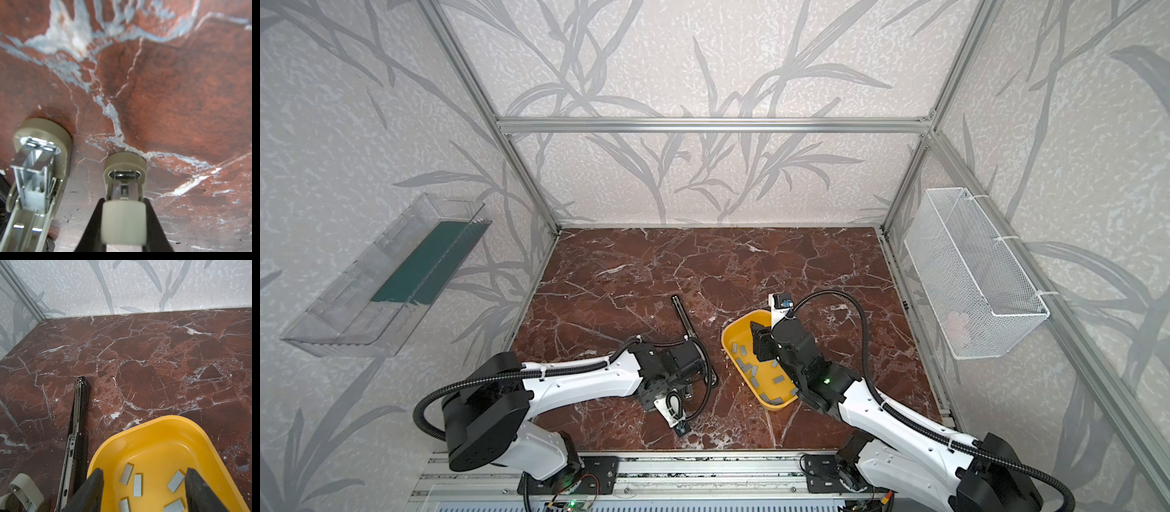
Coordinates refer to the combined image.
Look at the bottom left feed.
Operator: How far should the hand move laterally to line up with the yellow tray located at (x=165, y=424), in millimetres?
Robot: Estimate: 36mm to the right.
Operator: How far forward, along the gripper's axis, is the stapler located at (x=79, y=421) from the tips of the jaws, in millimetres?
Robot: 181mm along the approach axis.
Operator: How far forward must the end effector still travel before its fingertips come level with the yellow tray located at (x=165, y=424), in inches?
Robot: The yellow tray located at (x=165, y=424) is 4.5in ahead.
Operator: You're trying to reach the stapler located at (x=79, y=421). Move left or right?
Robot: Left, that's it.
